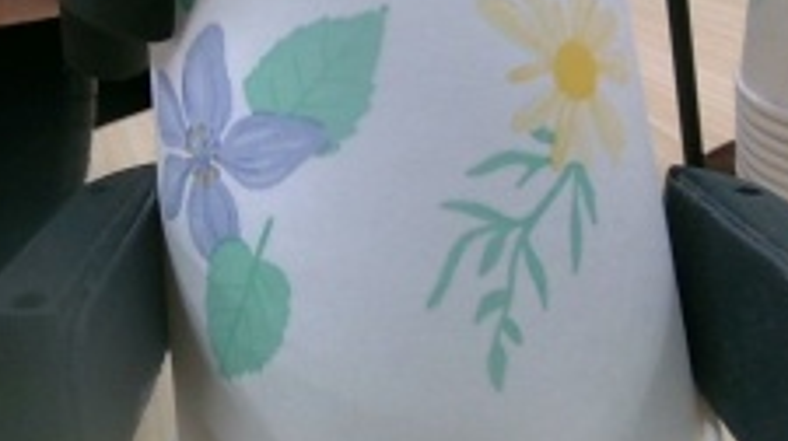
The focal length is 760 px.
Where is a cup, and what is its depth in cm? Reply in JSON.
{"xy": [415, 183], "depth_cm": 6.0}
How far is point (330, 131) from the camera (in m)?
0.061
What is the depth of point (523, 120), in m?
0.062
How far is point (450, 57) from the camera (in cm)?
6.1
